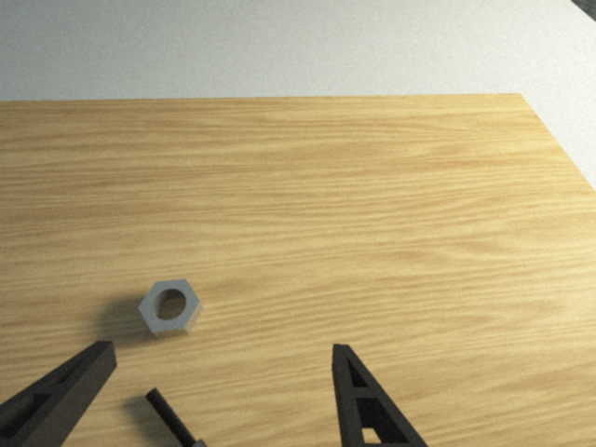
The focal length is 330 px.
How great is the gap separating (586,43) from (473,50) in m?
0.158

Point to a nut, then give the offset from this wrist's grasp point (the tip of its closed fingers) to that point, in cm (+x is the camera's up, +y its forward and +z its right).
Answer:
(163, 296), offset (0.1, 7.5, -4.9)

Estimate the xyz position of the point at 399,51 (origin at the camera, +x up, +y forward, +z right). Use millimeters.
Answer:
(175, 333, 103)

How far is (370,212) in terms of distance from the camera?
223 millimetres

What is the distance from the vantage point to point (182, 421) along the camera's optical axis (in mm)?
150

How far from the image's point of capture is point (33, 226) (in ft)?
0.631

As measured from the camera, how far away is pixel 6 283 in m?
0.174

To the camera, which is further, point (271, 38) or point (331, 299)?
point (271, 38)

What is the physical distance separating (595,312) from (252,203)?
22.5 centimetres

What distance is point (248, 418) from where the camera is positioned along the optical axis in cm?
15.4

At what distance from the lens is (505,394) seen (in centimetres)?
17.1

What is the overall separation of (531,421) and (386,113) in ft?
0.754

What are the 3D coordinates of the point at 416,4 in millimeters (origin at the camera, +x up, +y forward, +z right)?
(262, 391, 142)

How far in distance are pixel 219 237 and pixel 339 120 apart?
142mm

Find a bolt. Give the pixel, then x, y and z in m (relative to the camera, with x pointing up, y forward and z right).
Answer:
(172, 420), at (-0.087, 0.145, -0.055)

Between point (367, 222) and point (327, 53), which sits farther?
point (327, 53)

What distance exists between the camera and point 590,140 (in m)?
0.291

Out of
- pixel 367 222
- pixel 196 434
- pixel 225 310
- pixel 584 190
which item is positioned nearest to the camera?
pixel 196 434

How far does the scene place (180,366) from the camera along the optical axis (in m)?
0.162
